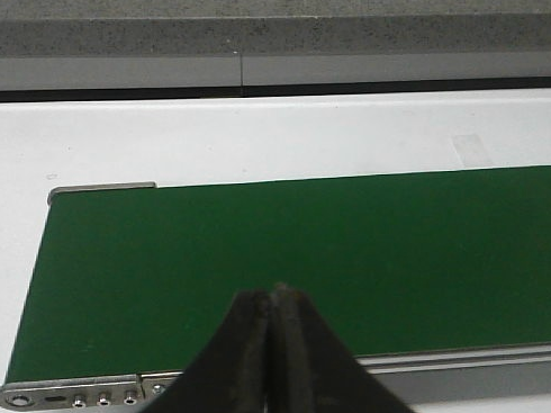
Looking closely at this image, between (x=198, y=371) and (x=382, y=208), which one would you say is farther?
(x=382, y=208)

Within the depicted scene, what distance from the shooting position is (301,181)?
0.42m

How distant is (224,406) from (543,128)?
0.58 meters

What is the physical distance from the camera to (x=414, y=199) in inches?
16.18

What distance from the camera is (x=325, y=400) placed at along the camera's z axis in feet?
0.25

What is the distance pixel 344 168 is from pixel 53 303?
0.29 m

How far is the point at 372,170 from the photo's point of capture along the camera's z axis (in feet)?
1.74

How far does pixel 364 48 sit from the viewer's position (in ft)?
1.86

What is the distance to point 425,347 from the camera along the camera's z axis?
1.080 feet

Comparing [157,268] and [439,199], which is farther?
[439,199]

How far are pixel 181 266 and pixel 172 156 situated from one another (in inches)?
7.67

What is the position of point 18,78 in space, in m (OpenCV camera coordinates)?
(-0.271, -0.135, 0.580)

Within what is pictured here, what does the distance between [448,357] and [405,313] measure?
0.114 ft

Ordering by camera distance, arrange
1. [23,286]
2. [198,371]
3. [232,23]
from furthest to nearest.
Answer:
1. [232,23]
2. [23,286]
3. [198,371]

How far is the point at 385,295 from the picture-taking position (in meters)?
0.35

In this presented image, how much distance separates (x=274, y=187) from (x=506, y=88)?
0.36 metres

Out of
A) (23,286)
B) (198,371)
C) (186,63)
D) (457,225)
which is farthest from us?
(186,63)

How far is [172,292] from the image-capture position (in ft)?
1.16

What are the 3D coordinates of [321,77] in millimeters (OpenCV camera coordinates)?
(50, -141, 600)

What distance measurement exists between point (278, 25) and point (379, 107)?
0.466 feet

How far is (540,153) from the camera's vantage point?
54.9 cm

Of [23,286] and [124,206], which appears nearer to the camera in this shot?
[124,206]

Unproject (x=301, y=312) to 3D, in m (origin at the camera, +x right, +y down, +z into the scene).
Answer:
(0.005, 0.020, 0.104)
